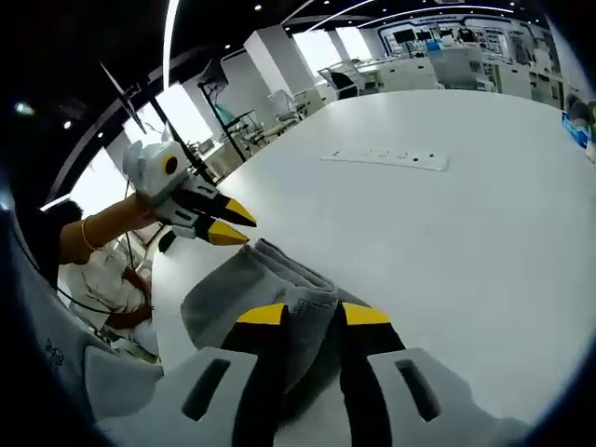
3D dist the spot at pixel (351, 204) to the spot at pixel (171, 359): 41.9 centimeters
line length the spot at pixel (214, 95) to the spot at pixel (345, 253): 207.3 centimeters
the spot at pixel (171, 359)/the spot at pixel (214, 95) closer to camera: the spot at pixel (171, 359)
